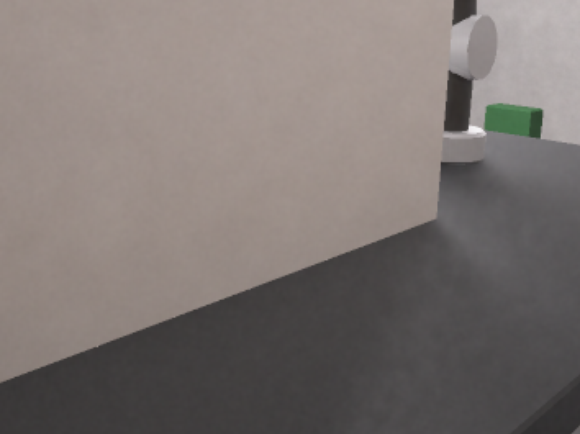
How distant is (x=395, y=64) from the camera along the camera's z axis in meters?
0.55

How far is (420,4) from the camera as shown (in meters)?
0.55

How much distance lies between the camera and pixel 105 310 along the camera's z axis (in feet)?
1.28

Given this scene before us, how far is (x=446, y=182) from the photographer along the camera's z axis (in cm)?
76.7

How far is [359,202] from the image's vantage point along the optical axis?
54.5 cm

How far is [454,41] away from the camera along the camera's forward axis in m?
0.82

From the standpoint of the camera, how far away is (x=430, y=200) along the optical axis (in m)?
0.62

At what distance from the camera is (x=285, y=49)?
17.77 inches
